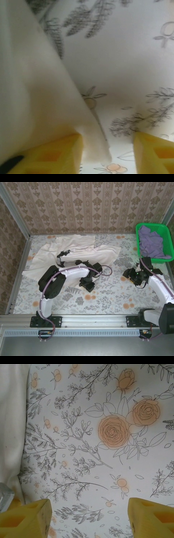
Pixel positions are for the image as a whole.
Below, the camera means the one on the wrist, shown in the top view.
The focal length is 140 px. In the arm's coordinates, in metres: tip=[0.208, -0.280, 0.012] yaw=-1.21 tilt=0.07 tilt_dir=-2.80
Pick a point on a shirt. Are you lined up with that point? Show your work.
Shirt: at (23, 90)
Where the gripper would land: (107, 138)
Error right in the image: about -0.039 m
Error up in the image: about 0.043 m
Image right, in the arm's axes = (cos(yaw), sin(yaw)) = (cos(-1.21), sin(-1.21)) = (0.353, -0.936)
Image up, in the arm's axes = (-sin(yaw), cos(yaw)) = (0.936, 0.353)
Move = error right * image right + error up * image up = -0.039 * (0.353, -0.936) + 0.043 * (0.936, 0.353) = (0.026, 0.052) m
New position = tip + move = (0.208, -0.280) + (0.026, 0.052) = (0.234, -0.228) m
Distance to move = sqrt(0.026^2 + 0.052^2) = 0.058 m
Lined up (within 0.02 m)? 0.058 >= 0.02, so no
